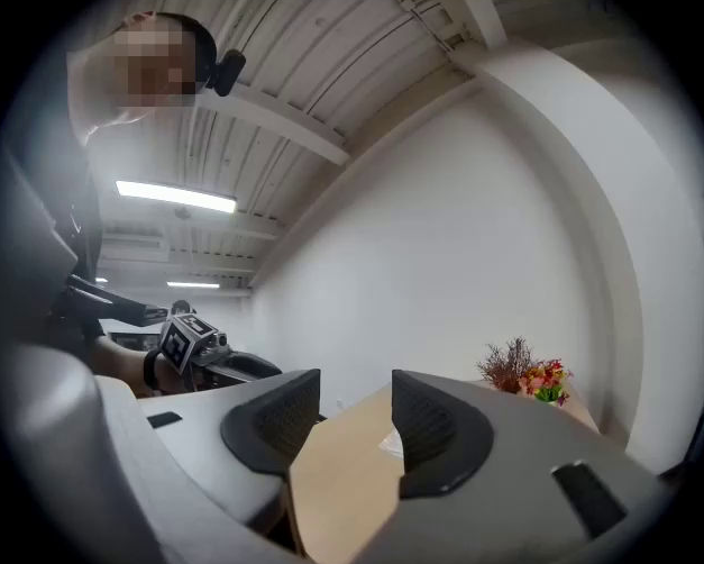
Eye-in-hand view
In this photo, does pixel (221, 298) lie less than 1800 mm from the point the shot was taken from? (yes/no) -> no
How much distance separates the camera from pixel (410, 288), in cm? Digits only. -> 109.9
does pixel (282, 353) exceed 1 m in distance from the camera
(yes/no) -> yes
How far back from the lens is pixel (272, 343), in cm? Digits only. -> 289.1
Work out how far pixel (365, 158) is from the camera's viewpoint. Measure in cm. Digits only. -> 136.6
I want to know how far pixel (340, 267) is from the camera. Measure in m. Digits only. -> 1.630
